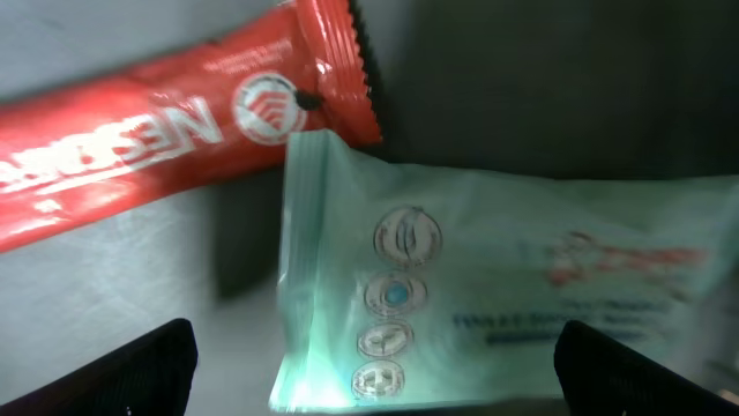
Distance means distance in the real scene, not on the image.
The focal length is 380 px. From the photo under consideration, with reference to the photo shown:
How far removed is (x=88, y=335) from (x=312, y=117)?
0.273ft

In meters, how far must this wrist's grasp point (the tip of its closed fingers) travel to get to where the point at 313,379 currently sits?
0.02

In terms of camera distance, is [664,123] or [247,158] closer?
[247,158]

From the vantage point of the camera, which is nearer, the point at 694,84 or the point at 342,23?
the point at 342,23

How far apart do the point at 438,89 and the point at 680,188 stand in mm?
67

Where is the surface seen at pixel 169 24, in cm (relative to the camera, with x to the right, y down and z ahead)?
(-4.1, -3.7, 7.5)

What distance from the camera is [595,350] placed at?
7.9cm

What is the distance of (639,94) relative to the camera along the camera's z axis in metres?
0.10

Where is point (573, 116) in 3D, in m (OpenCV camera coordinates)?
(0.052, -0.024, 0.097)

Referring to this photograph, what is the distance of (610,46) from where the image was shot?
92 mm

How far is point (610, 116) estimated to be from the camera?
0.324ft

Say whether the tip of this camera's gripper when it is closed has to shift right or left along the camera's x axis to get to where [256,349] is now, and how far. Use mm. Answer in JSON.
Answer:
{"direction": "left", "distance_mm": 32}

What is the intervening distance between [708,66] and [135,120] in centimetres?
13.9

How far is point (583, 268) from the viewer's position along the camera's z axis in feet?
0.30

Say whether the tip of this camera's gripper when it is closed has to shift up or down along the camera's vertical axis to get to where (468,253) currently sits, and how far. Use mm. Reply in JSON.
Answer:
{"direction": "up", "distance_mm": 24}

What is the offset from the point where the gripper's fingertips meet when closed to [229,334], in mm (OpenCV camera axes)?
(-39, 1, 9)

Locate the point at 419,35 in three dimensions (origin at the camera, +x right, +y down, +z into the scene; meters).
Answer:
(0.010, -0.038, 0.083)

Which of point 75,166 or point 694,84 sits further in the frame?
point 694,84

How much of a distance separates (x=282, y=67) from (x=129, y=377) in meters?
0.07

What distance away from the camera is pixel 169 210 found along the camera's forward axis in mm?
89

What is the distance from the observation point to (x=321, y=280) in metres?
0.09

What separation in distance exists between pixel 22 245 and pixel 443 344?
0.10m

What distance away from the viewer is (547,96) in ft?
0.31

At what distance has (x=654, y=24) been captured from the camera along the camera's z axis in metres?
0.09

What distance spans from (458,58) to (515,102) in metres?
0.02
